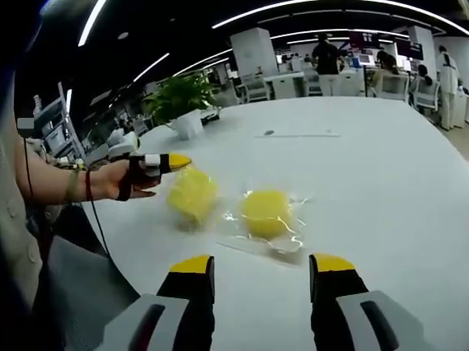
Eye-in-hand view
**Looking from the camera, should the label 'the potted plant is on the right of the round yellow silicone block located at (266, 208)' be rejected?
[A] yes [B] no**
A

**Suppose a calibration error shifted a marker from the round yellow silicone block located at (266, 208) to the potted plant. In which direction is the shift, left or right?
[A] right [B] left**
B

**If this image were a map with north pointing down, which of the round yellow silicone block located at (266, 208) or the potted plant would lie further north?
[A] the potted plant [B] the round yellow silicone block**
B

